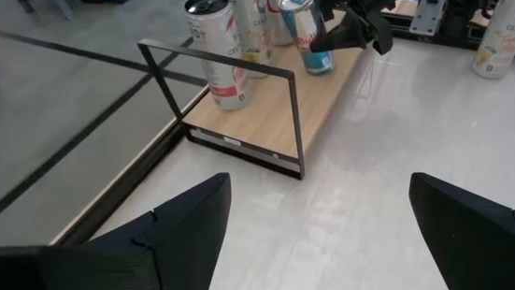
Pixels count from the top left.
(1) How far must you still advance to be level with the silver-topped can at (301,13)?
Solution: About 34.6 cm
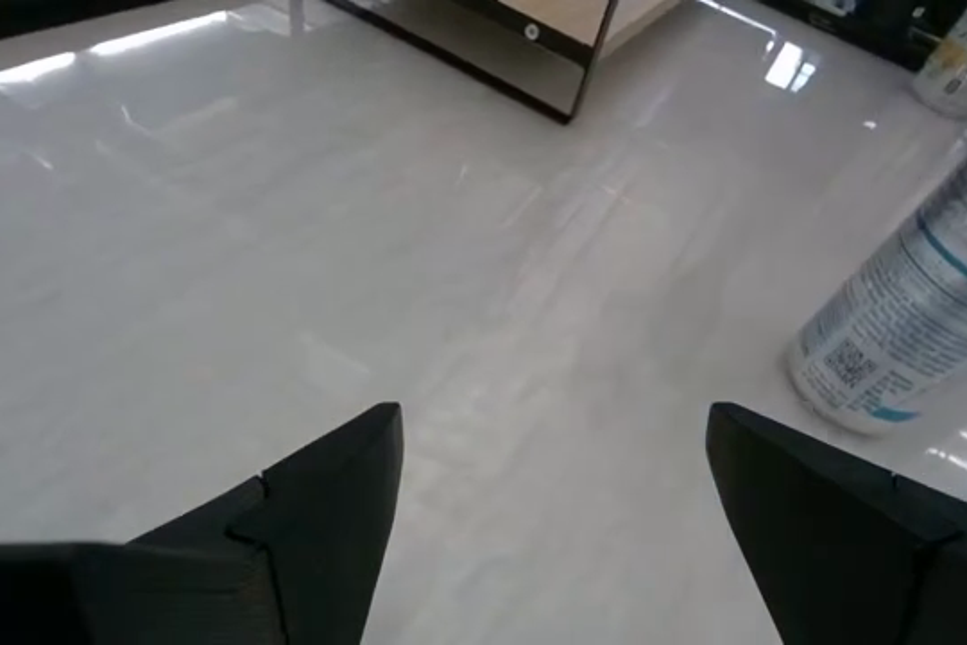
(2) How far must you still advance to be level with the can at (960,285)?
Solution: About 7.0 cm
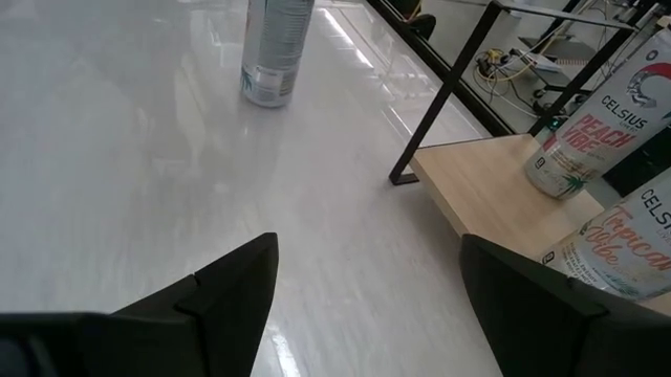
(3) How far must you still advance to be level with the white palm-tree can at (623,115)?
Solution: About 18.2 cm
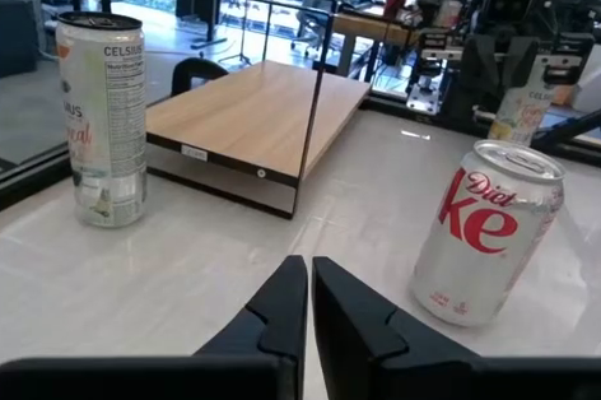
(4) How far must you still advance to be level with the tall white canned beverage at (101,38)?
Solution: About 18.7 cm
